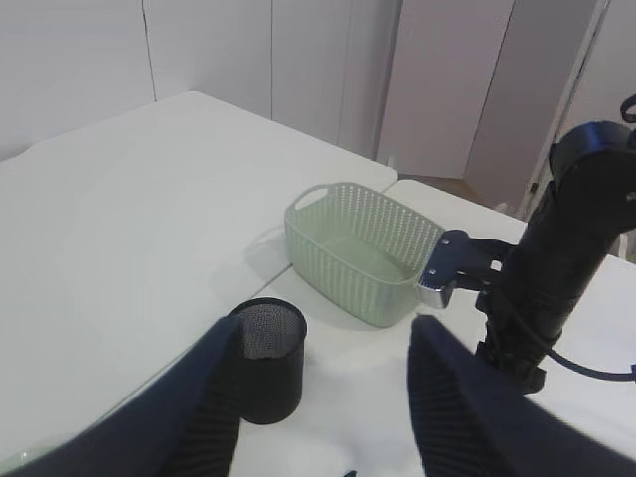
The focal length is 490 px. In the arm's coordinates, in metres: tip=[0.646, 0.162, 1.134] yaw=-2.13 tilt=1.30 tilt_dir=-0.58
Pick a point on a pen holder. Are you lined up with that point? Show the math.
Pen holder: pixel (265, 358)
Spot straight below the gripper: below the image
Gap right in the image ≈ -0.030 m
Gap up in the image ≈ 0.212 m
Image right, in the arm's axes = (cos(yaw), sin(yaw)) = (cos(-2.13), sin(-2.13)) = (-0.531, -0.848)
Image up, in the arm's axes = (-sin(yaw), cos(yaw)) = (0.848, -0.531)
Move = gap right · image right + gap up · image up = -0.030 · (-0.531, -0.848) + 0.212 · (0.848, -0.531) = (0.196, -0.087) m
New position = tip + move = (0.646, 0.162) + (0.196, -0.087) = (0.842, 0.075) m
Distance to move = √(0.196² + (-0.087)²) = 0.214 m
Lined up (within 0.02 m)? 0.214 ≥ 0.02, so no
